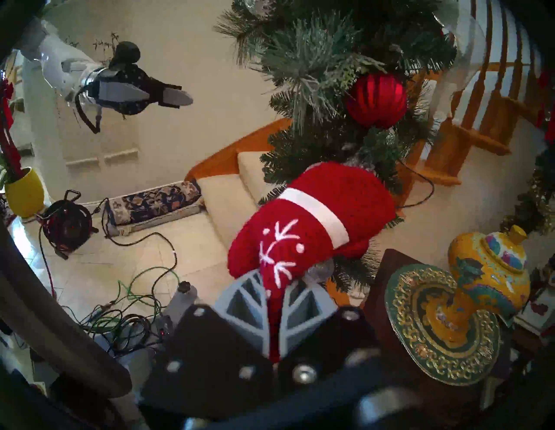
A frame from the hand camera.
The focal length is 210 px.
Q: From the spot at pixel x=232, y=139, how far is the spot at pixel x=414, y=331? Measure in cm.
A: 173.3 cm
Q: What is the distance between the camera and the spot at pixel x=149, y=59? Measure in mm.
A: 1102 mm
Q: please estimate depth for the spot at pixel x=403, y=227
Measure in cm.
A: 90.5 cm
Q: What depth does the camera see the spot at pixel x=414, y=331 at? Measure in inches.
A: 12.0 in
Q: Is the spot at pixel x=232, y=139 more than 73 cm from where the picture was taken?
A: Yes
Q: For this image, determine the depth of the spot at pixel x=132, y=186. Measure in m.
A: 1.496 m
